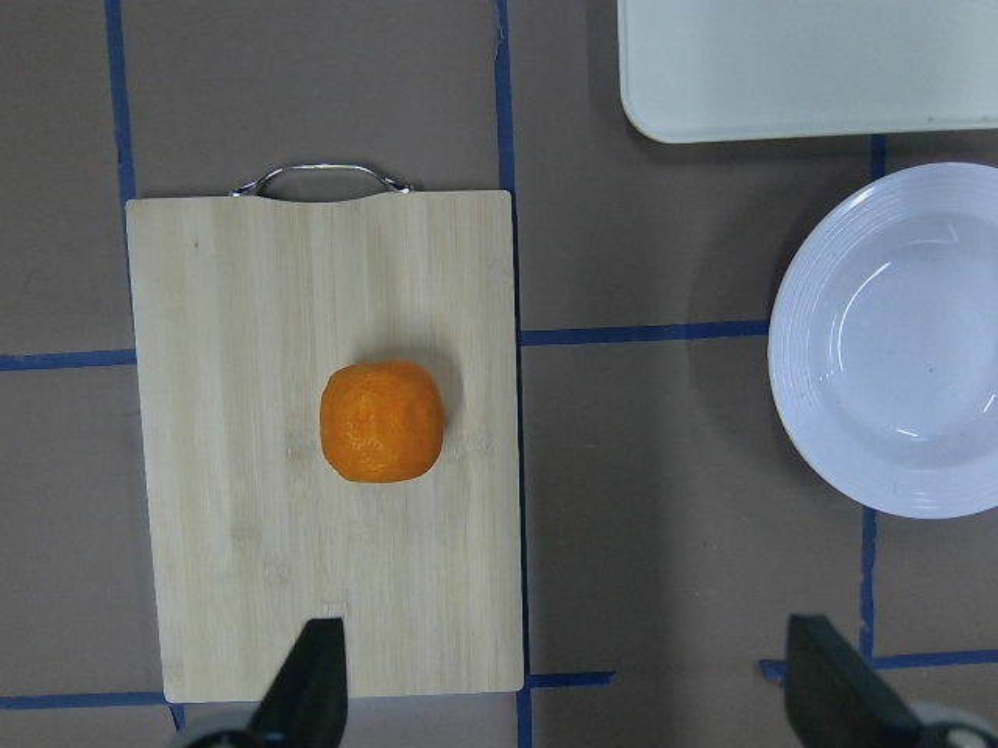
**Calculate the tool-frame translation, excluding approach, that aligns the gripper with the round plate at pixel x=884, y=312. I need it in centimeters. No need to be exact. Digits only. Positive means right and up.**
(24, 7)

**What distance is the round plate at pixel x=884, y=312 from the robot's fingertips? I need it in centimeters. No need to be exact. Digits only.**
40

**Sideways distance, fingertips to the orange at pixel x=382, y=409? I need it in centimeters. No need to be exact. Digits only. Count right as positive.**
-8

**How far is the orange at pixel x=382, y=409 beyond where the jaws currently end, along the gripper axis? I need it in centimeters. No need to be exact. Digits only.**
26

